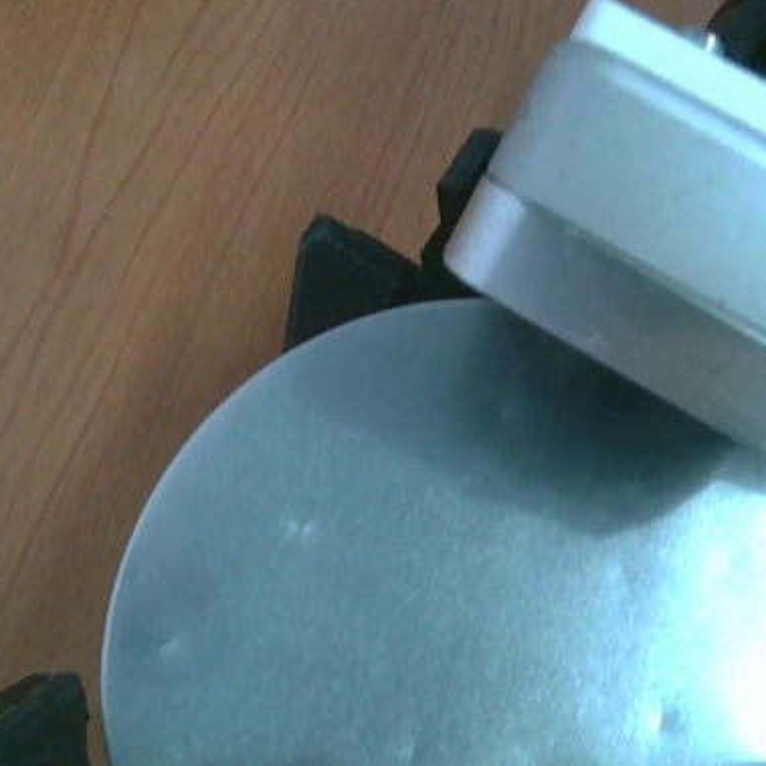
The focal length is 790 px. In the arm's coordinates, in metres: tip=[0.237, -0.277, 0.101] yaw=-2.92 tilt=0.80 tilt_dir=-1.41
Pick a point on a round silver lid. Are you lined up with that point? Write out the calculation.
Round silver lid: at (477, 641)
Spot straight below the gripper: (455, 727)
Error right in the picture ≈ 0.002 m
Error up in the picture ≈ 0.008 m
Picture right, in the arm's axes = (cos(yaw), sin(yaw)) = (cos(-2.92), sin(-2.92)) = (-0.976, -0.220)
Picture up, in the arm's axes = (-sin(yaw), cos(yaw)) = (0.220, -0.976)
Move = error right * picture right + error up * picture up = 0.002 * (-0.976, -0.220) + 0.008 * (0.220, -0.976) = (0.000, -0.008) m
Target = tip + move = (0.237, -0.277) + (0.000, -0.008) = (0.237, -0.285) m
Distance to move = sqrt(0.000^2 + (-0.008)^2) = 0.008 m
Lined up (within 0.02 m)? 0.008 < 0.02, so yes
